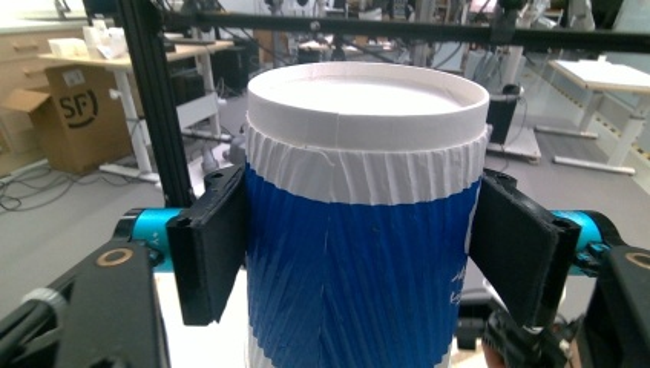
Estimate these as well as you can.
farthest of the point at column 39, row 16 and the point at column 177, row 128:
point at column 39, row 16
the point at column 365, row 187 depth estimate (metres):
0.07
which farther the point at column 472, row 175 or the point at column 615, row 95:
point at column 615, row 95
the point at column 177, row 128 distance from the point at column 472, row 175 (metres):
1.28
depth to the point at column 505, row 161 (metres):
2.44
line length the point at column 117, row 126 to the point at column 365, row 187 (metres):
2.62
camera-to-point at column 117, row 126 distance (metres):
2.23
